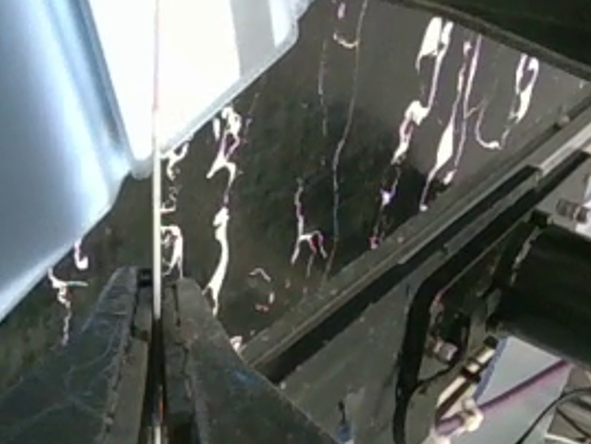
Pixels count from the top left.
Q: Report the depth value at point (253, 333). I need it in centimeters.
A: Roughly 30.8 centimeters
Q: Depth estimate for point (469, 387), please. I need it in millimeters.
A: Roughly 526 millimeters
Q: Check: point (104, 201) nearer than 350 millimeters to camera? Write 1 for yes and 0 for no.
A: 1
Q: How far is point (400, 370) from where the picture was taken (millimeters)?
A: Roughly 450 millimeters
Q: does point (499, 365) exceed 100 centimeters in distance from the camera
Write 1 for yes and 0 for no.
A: 0
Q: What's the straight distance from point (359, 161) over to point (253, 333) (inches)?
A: Roughly 2.7 inches
